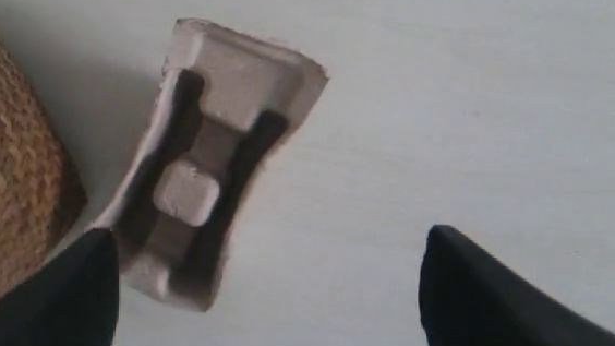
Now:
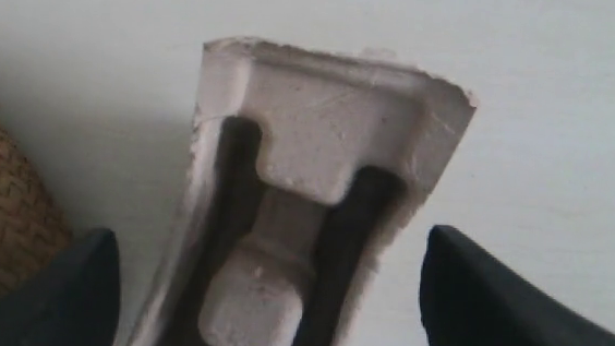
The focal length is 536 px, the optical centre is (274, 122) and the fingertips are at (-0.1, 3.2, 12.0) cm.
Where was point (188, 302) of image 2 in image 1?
[145, 189]
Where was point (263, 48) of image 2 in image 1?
[212, 27]
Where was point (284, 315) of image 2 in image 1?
[207, 193]
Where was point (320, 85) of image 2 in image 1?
[243, 56]
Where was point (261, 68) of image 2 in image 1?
[209, 40]
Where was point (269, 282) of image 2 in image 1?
[201, 173]
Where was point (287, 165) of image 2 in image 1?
[218, 103]
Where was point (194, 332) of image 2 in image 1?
[149, 203]
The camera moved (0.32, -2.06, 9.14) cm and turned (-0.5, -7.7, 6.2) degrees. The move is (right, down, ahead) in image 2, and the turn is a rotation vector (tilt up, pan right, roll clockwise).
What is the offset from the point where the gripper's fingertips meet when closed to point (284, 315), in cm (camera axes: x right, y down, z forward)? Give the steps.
Same point in image 1: (207, 193)
Lens distortion: small
Corrected for the turn = (207, 193) rotated by (0.5, 7.7, -6.2) degrees = (287, 191)
Disparity in y = 191 - 315 = -124 px
Pixels from centre = 191 - 122 = 69 px
Depth = (focal length * move down - pixels from centre * move ahead) / disparity = (536 * (-2.06) - 69 * 9.14) / (-124) = (-1104.16 - 630.66) / (-124) = -1734.82 / (-124) = 14.0 cm
Right of the camera = (x - centre x) * depth / focal length = (284 - 274) * 14.0 / 536 = 0.3 cm
Down from the camera = (y - centre y) * depth / focal length = (315 - 122) * 14.0 / 536 = 5.0 cm
Offset = (right, down, depth) - fingertips = (0.3, 5.0, 14.0) - (-0.1, 3.2, 12.0) = (0.4, 1.8, 2.0) cm
Is that point where the fingertips would close? no
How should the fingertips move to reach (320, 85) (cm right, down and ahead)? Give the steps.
Same point in image 1: (243, 56)
Lens distortion: small
Corrected for the turn = (243, 56) rotated by (0.5, 7.7, -6.2) degrees = (308, 51)
Disparity in y = 51 - 85 = -34 px
Pixels from centre = 51 - 122 = -71 px
Depth = (focal length * move down - pixels from centre * move ahead) / disparity = (536 * (-2.06) - (-71) * 9.14) / (-34) = (-1104.16 - (-648.94)) / (-34) = -455.22 / (-34) = 13.4 cm
Right of the camera = (x - centre x) * depth / focal length = (320 - 274) * 13.4 / 536 = 1.1 cm
Down from the camera = (y - centre y) * depth / focal length = (85 - 122) * 13.4 / 536 = -0.9 cm
Offset = (right, down, depth) - fingertips = (1.1, -0.9, 13.4) - (-0.1, 3.2, 12.0) = (1.2, -4.1, 1.4) cm
Is that point where the fingertips would close? no
